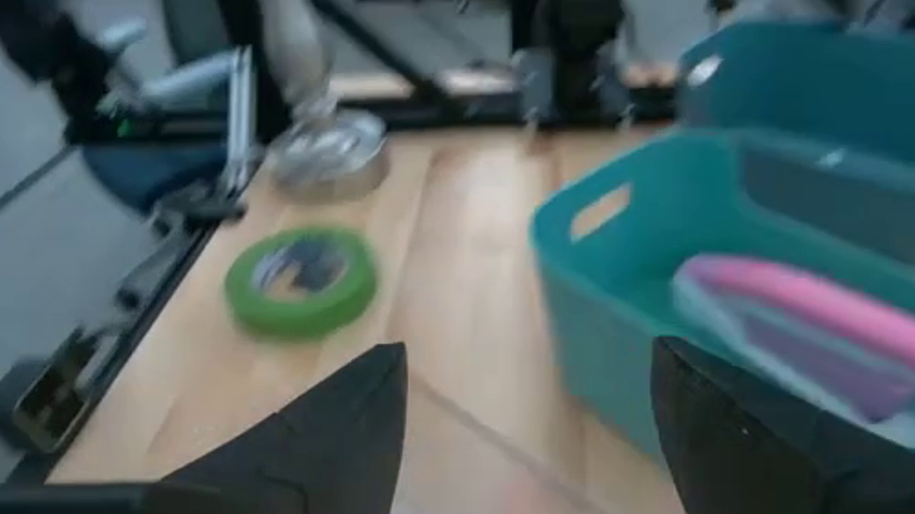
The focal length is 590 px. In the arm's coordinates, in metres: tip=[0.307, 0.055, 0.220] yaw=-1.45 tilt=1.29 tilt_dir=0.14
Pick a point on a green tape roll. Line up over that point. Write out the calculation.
Green tape roll: pixel (286, 308)
Going straight down, the gripper lands: below the image
Error right in the image ≈ -0.171 m
Error up in the image ≈ 0.261 m
Image right, in the arm's axes = (cos(yaw), sin(yaw)) = (cos(-1.45), sin(-1.45)) = (0.121, -0.993)
Image up, in the arm's axes = (-sin(yaw), cos(yaw)) = (0.993, 0.121)
Move = error right × image right + error up × image up = -0.171 × (0.121, -0.993) + 0.261 × (0.993, 0.121) = (0.238, 0.201) m
Target = tip + move = (0.307, 0.055) + (0.238, 0.201) = (0.545, 0.256) m
Length of the move = √(0.238² + 0.201²) = 0.312 m
Lined up to begin with (within 0.02 m)? 0.312 ≥ 0.02, so no
